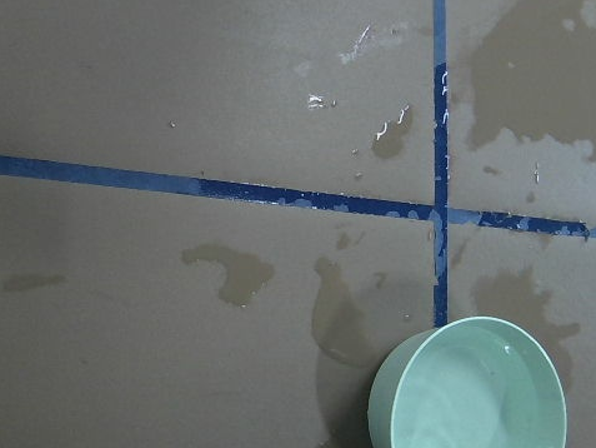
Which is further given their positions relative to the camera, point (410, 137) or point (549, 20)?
point (549, 20)

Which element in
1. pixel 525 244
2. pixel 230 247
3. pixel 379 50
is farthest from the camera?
pixel 525 244

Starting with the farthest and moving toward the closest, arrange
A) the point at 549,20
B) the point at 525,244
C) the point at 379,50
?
the point at 549,20, the point at 525,244, the point at 379,50

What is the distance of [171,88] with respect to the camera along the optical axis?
0.322 metres

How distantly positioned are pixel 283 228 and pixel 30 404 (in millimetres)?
163

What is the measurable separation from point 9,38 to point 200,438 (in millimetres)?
232

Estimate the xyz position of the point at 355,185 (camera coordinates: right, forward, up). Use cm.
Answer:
(3.5, 36.3, 2.4)

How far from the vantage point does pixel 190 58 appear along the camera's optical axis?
329mm

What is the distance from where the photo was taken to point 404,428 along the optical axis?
347mm

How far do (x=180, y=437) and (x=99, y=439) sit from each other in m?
0.042

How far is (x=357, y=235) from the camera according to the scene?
1.178 feet

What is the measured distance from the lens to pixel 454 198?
1.280ft

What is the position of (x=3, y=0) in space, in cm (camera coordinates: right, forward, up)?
(-15.2, 29.1, 11.5)

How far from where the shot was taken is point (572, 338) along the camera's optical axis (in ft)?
1.369

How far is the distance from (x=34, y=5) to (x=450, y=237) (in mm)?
281

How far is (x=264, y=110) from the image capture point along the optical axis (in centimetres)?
34.3

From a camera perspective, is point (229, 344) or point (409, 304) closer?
point (229, 344)

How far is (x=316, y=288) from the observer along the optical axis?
1.131 ft

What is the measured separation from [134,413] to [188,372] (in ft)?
0.113

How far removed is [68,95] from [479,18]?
11.12 inches

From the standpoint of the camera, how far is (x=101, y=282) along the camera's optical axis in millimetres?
296

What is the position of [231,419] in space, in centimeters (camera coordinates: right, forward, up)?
(-3.6, 31.6, -10.7)

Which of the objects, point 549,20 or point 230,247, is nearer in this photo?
point 230,247
